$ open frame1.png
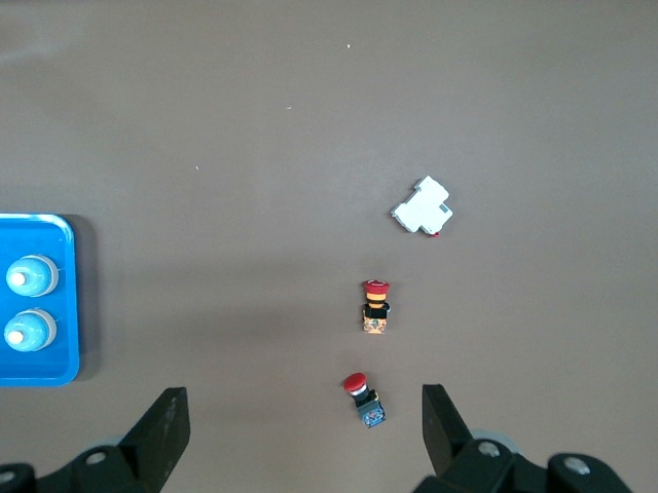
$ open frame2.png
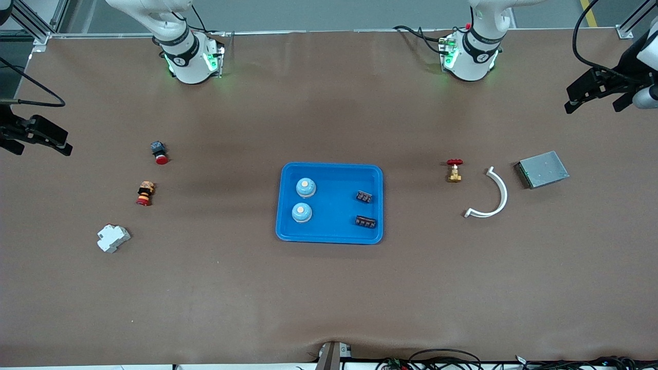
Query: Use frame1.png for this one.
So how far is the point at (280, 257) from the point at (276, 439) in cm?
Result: About 29.8 cm
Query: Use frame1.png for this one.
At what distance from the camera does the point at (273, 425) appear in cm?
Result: About 64.2 cm
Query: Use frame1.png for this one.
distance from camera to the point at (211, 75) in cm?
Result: About 59.5 cm
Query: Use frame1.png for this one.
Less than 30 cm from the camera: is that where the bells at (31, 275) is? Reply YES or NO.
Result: NO
